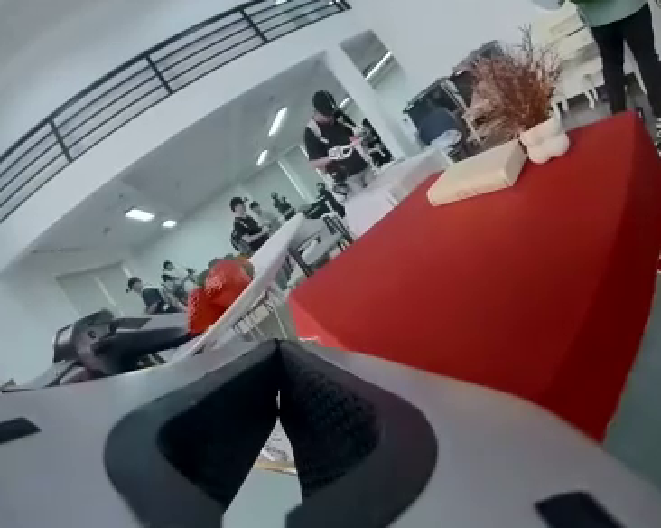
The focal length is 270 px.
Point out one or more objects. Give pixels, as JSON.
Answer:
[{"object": "plate", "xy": [259, 277]}]

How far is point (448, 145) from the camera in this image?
2.35m

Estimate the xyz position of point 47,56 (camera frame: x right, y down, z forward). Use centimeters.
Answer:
(-358.7, -253.5, 169.1)

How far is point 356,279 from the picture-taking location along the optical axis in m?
0.64

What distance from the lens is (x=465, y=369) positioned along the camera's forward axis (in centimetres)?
28.3

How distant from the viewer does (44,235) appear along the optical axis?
83.68 inches

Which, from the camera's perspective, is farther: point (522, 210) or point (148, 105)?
point (148, 105)

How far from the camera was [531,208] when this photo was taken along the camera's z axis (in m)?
0.42

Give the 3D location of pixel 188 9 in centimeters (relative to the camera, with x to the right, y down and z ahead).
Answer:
(-181.0, -337.9, 235.4)

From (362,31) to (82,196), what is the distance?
4.39 m

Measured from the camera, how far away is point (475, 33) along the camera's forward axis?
2256 millimetres

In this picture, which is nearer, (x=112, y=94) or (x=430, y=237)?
(x=430, y=237)

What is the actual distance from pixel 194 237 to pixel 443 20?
5.32 metres

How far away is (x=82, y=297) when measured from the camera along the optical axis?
344.6 cm

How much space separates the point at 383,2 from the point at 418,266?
4.13 m

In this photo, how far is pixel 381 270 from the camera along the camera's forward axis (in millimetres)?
607

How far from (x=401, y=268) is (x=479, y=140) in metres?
2.17

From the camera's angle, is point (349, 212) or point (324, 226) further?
point (324, 226)
